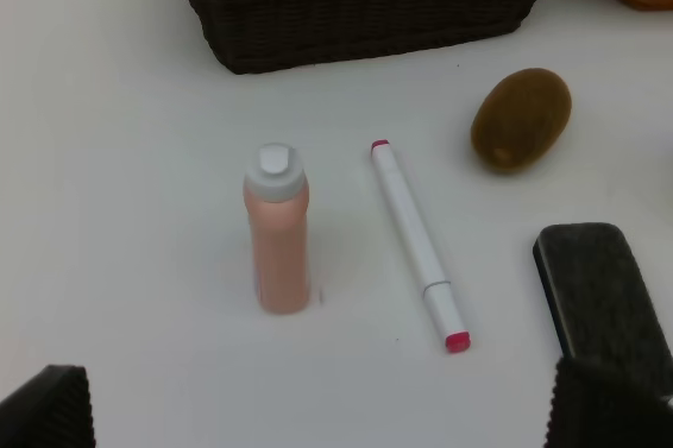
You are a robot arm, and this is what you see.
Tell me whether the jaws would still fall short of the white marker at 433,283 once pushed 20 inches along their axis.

no

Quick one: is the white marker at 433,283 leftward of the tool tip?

no

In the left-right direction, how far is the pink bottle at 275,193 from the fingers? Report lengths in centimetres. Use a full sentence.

For the fingers to line up with the pink bottle at 275,193, the hand should shift 1.4 centimetres to the left.

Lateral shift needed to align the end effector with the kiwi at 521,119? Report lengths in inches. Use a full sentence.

The side-to-side move that centers the gripper on the kiwi at 521,119 is 5.5 inches to the right.

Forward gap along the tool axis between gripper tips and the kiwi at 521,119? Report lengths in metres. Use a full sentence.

The axial distance from the jaws to the kiwi at 521,119 is 0.345 metres.

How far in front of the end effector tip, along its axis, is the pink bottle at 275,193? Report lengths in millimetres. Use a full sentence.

The gripper's remaining advance to be level with the pink bottle at 275,193 is 222 millimetres.

